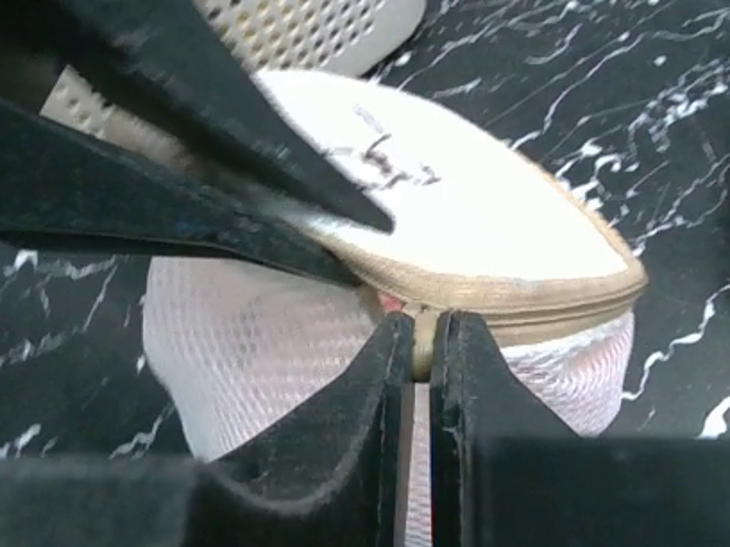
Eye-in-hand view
[request] distance from camera to the spot at (408,261)? Reply in plain English.
[reply] The spot at (408,261) lies at roughly 151 mm from the camera.
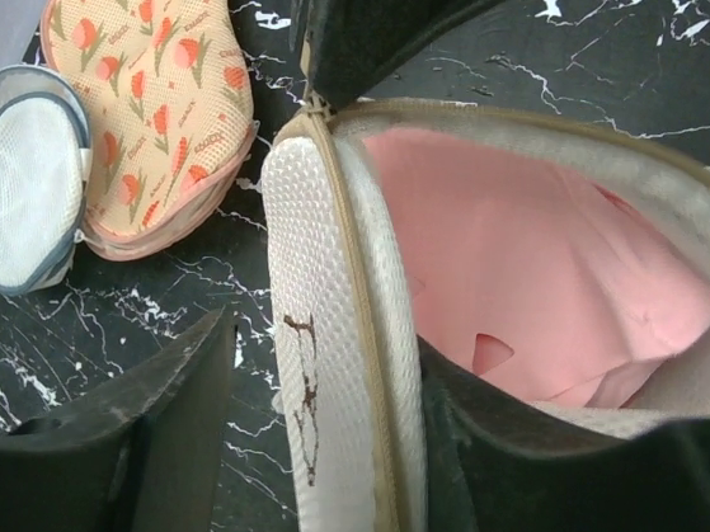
[request] distance from camera to the spot at (80,260)? Reply in plain English.
[reply] The spot at (80,260) lies at roughly 437 mm from the camera.
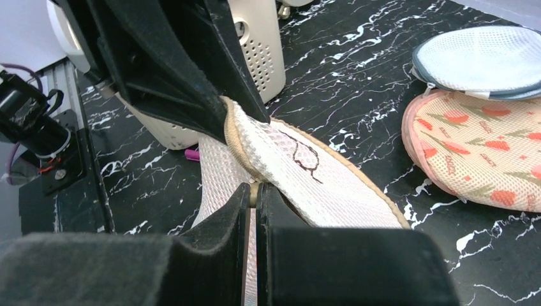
[request] distance from camera to the spot at (235,147)? Reply in plain English.
[reply] The spot at (235,147) lies at roughly 149 mm from the camera.
